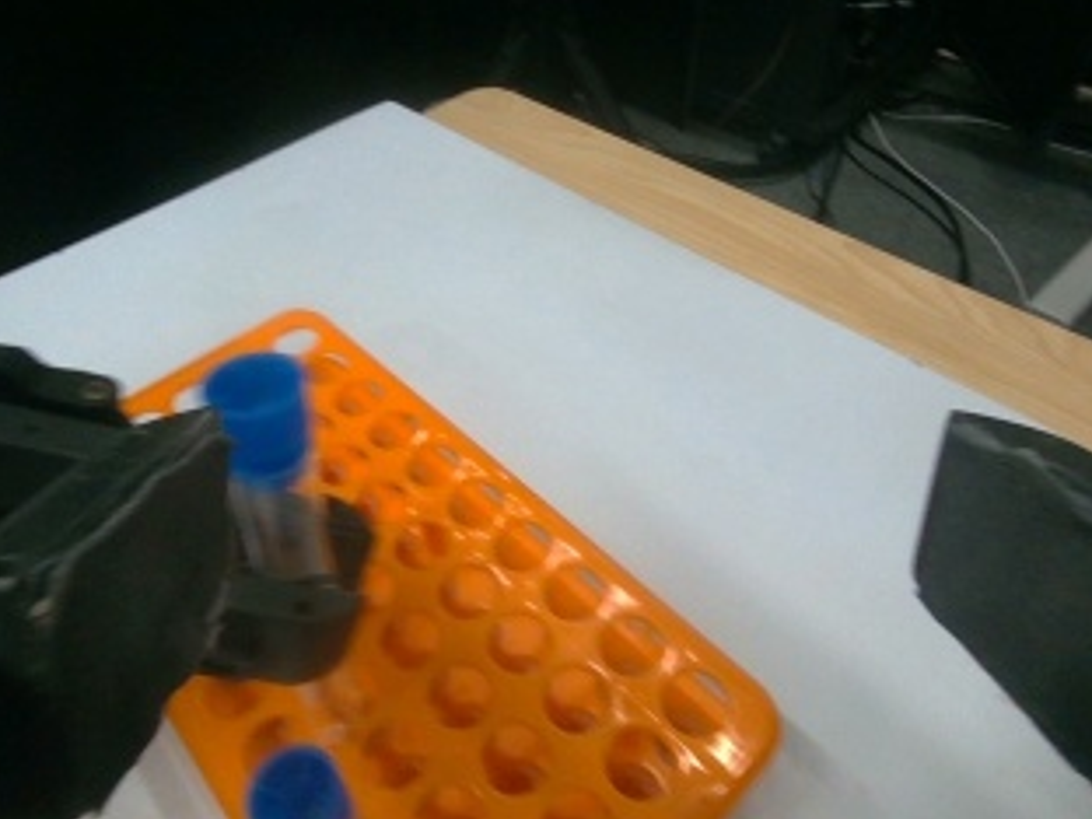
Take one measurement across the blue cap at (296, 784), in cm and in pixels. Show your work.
True span ≈ 1.5 cm
Edge pixels: (253, 784), (341, 784)
Span in the image = 341 - 253 = 88 px
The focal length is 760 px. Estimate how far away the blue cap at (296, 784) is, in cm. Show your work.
Distance from the camera = focal length × true span / span in the image = 760 × 1.5 / 88 = 13.0 cm
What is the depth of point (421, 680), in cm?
21.0
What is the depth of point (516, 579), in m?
0.23
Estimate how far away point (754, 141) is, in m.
1.55
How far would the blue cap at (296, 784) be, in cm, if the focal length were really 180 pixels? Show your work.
Distance from the camera = focal length × true span / span in the image = 180 × 1.5 / 88 = 3.1 cm
